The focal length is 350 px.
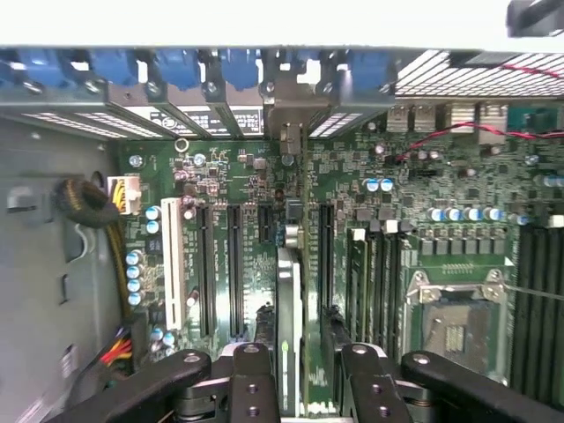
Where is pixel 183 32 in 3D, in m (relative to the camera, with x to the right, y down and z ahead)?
(-0.022, -0.042, 0.079)

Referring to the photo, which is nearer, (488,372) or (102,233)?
(102,233)

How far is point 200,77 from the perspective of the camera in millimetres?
117

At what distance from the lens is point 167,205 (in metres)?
0.219

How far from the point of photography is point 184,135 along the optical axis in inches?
8.56

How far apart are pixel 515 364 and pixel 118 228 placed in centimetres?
29.7

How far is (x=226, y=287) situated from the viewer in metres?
0.238

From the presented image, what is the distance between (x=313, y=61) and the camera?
120 mm

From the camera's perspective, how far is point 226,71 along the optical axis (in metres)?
0.111

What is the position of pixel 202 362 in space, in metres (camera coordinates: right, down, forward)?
(-0.022, 0.041, 0.096)

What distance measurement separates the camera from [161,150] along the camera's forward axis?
8.96 inches

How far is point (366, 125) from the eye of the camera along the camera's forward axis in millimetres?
222

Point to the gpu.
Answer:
(289, 300)

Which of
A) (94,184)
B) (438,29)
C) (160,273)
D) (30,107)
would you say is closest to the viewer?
(438,29)

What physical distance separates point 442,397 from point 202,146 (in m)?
0.192

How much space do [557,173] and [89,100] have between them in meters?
0.288

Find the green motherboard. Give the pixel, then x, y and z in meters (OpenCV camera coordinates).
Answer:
(256, 176), at (-0.016, -0.026, 0.233)

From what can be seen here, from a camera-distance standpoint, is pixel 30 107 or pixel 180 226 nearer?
pixel 30 107
